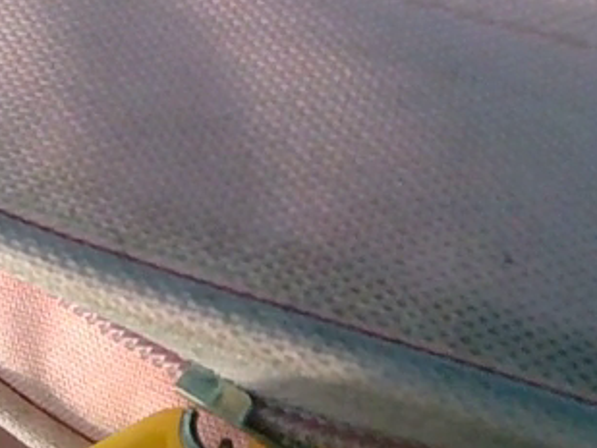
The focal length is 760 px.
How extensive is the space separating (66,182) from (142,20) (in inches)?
0.76

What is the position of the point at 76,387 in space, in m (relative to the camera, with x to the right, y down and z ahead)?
(-0.031, 0.023, 0.104)

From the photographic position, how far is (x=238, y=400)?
7.0cm

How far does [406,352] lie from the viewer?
0.07 m

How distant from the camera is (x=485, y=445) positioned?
0.07 m

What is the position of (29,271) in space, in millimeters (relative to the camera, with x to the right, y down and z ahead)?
(-25, 4, 69)

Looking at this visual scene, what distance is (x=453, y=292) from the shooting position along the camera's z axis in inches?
2.77

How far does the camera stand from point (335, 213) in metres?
0.07

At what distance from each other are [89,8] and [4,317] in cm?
4.9

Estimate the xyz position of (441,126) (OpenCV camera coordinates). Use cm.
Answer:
(1.4, -1.0, 7.6)

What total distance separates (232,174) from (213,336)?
0.02 m

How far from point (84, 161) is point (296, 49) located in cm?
2.4

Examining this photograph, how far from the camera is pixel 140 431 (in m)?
0.09

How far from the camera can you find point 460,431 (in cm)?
6.7

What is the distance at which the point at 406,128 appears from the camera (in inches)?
2.97

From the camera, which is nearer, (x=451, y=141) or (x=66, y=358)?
(x=451, y=141)

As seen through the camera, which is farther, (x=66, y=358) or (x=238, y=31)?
(x=66, y=358)

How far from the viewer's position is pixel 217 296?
68mm

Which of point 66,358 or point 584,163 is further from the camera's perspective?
point 66,358
